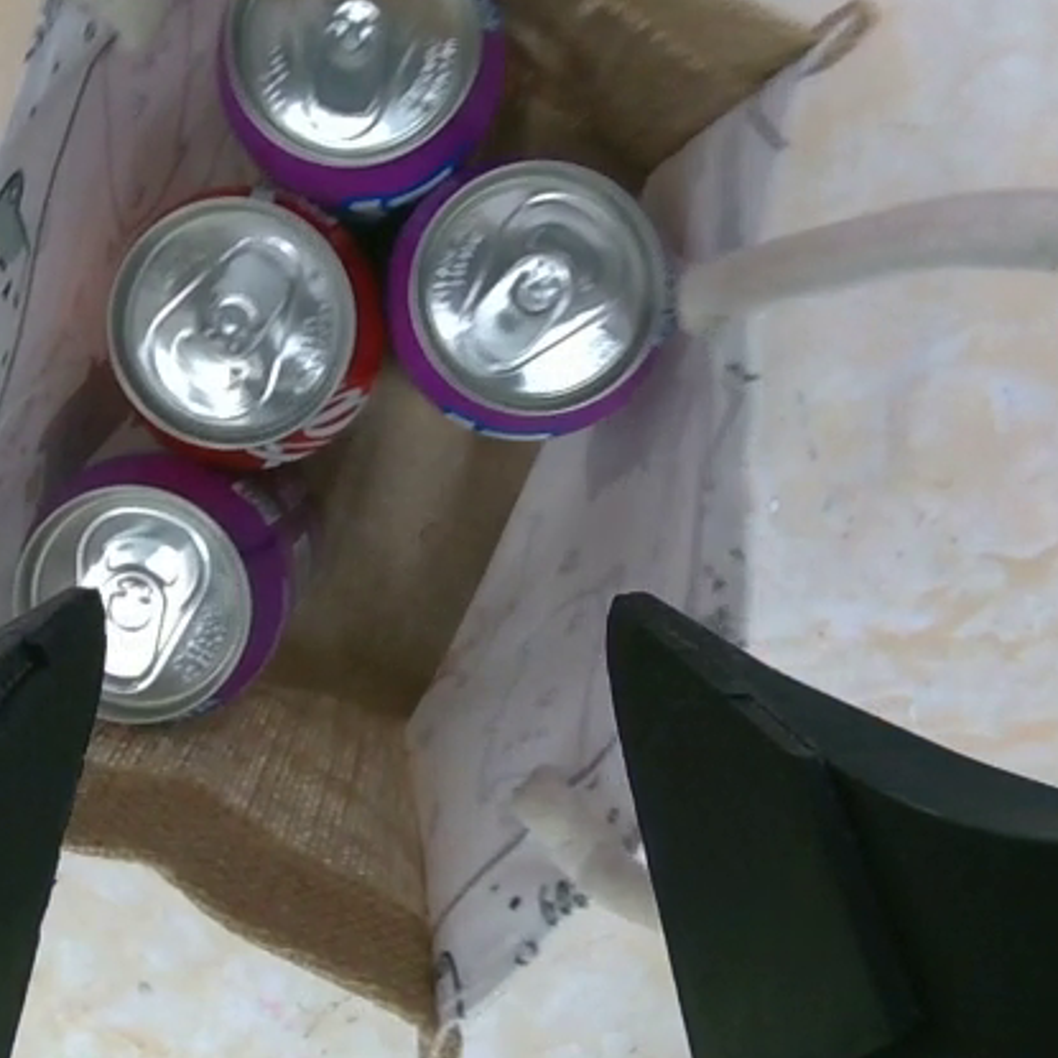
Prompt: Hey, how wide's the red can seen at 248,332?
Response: About 6.0 cm.

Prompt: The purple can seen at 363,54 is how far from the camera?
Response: About 21.2 cm.

